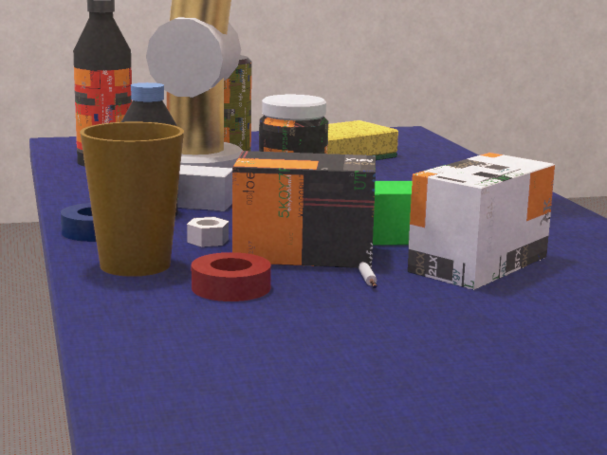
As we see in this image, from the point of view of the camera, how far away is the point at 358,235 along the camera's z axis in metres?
0.859

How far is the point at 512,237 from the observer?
0.852 metres

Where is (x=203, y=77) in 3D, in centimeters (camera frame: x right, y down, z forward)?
(-10.1, -15.1, 106.9)

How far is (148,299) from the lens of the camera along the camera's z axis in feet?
2.579

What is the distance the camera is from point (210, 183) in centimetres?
102.1

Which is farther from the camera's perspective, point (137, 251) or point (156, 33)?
point (156, 33)

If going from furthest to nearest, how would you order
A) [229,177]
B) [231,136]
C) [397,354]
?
[231,136], [229,177], [397,354]

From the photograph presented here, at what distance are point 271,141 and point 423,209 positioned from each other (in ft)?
0.622

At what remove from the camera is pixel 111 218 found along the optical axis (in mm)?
819

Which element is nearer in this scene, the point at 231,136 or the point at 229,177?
the point at 229,177

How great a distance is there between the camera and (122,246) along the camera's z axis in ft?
2.708

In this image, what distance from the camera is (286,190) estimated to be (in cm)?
85.3

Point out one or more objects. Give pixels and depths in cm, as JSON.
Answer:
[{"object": "box", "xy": [205, 188], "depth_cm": 102.3}, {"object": "bottle", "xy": [101, 71], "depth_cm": 116.2}, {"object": "plug", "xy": [368, 274], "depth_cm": 82.7}]

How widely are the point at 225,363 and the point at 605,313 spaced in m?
0.292

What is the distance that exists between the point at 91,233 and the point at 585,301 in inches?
16.42

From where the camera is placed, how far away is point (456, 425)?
599mm

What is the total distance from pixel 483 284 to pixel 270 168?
0.628ft

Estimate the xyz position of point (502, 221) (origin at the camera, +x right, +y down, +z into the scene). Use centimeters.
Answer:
(15.6, -0.5, 83.3)
